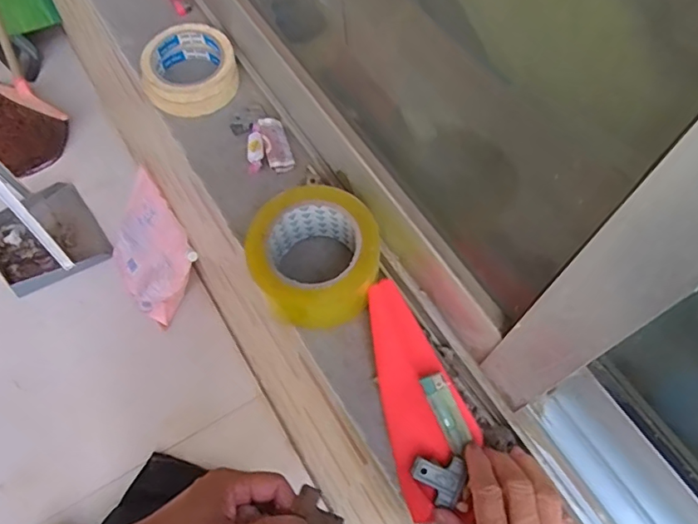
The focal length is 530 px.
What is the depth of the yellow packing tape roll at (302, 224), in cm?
45.7
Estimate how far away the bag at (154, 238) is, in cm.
129.7
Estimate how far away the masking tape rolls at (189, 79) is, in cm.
59.3
